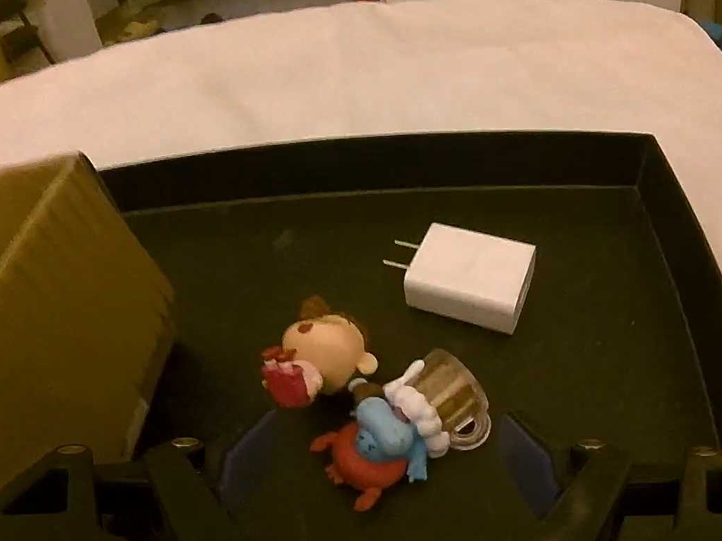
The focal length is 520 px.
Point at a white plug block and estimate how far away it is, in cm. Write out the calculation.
Location: (475, 277)
Opposite edges: (412, 259), (527, 291)
Apparent size = sqrt((527 - 412)^2 + (291 - 259)^2) = 119 px
Physical size: about 4.6 cm
Distance = focal length * physical size / apparent size = 520 * 4.6 / 119 = 20.1 cm
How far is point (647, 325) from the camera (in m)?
0.195
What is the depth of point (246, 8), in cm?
201.3
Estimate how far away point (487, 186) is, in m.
0.255
